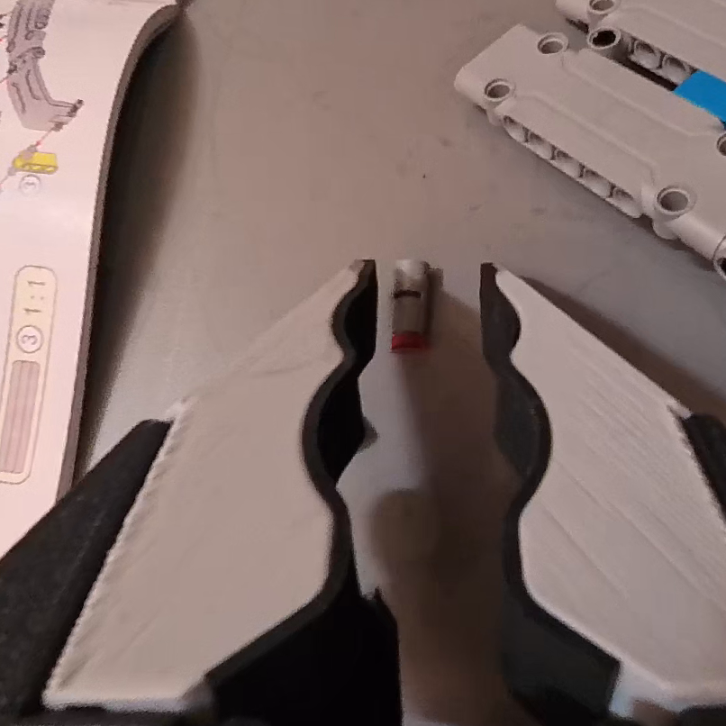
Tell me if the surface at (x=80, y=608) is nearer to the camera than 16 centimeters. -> yes
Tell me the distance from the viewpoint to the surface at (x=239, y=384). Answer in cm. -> It's 10.3 centimeters away.
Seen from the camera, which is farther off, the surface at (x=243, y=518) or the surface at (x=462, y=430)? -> Farther: the surface at (x=462, y=430)
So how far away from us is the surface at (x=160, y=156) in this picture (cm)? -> The camera is 18.1 centimeters from the surface at (x=160, y=156).
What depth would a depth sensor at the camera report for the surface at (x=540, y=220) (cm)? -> The surface at (x=540, y=220) sits about 16.1 centimeters away.
